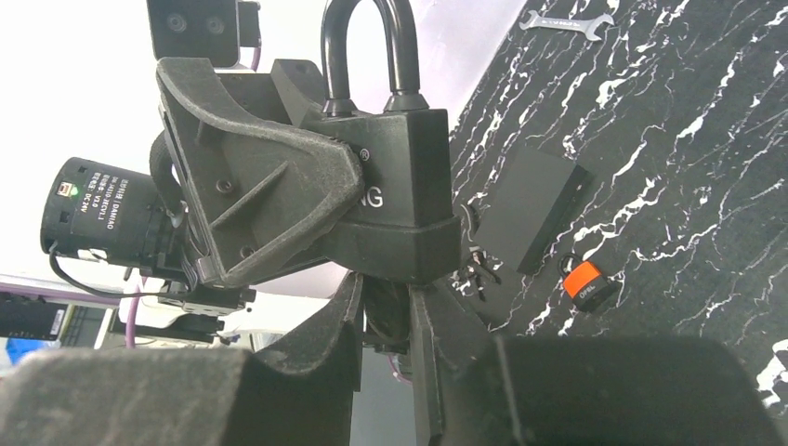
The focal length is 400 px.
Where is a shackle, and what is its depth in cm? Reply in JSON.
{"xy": [406, 99], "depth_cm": 11.0}
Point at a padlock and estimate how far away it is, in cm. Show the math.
Pixel: (589, 288)
Opposite edges: (568, 294), (595, 267)
Apparent size = √((595 − 568)² + (294 − 267)²) = 38 px
Physical size ≈ 4.3 cm
Distance from the camera = focal length × physical size ÷ apparent size = 400 × 4.3 ÷ 38 = 45.3 cm
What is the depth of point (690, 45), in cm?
45.6
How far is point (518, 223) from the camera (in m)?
0.552
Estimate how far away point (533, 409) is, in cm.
3.7
